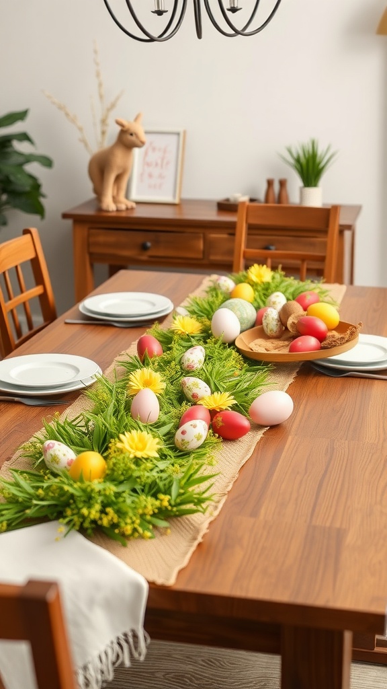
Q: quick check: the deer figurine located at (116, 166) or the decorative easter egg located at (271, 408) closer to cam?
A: the decorative easter egg
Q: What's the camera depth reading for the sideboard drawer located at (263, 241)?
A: ~15.1 feet
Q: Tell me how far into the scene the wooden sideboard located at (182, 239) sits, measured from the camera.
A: ~15.4 feet
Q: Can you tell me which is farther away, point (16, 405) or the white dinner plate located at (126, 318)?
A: the white dinner plate located at (126, 318)
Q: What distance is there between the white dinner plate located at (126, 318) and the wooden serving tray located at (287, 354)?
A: ~1.9 feet
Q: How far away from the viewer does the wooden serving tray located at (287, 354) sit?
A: ~9.8 feet
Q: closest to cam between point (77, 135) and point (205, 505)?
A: point (205, 505)
